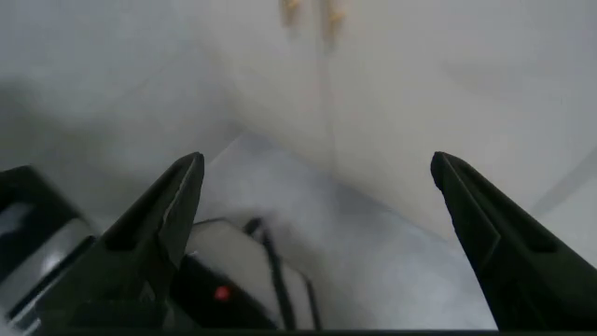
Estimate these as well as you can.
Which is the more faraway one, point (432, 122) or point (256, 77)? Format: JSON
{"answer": "point (256, 77)"}
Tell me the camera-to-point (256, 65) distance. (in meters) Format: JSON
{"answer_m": 0.698}
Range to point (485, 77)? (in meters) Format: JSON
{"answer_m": 0.394}
